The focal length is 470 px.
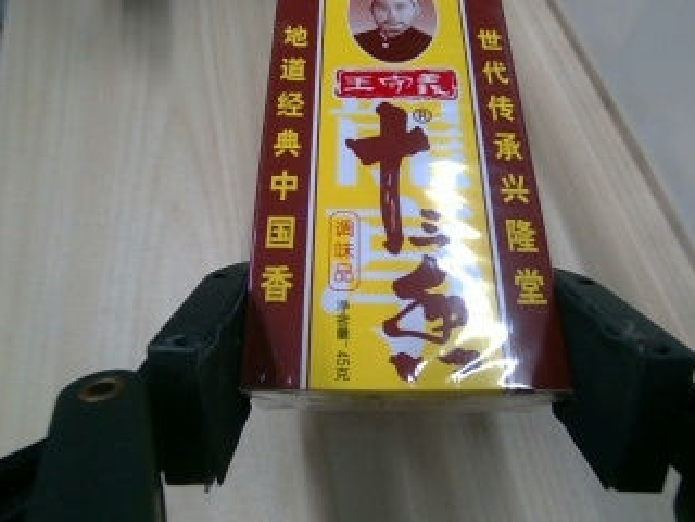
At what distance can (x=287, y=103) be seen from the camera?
98mm

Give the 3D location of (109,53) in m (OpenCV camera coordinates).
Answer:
(-0.090, -0.079, 0.178)

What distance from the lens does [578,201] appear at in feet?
0.486

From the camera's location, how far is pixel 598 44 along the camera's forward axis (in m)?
0.172

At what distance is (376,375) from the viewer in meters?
0.076

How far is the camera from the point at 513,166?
0.091 m

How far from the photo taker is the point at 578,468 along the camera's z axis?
0.387ft

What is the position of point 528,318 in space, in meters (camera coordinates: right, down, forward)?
(0.031, 0.010, 0.079)

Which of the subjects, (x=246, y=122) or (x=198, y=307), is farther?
(x=246, y=122)

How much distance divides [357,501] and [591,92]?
152 mm

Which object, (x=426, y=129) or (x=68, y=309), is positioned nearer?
(x=426, y=129)

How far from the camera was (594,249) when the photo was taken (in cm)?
14.2

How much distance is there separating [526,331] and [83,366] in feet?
0.389

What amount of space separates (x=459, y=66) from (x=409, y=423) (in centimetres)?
8.6

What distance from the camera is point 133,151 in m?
0.160

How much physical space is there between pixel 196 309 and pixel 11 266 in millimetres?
106

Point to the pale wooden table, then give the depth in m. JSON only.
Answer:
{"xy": [107, 218], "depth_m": 0.150}

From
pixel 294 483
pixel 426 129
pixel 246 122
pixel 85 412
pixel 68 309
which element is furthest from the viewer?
pixel 246 122
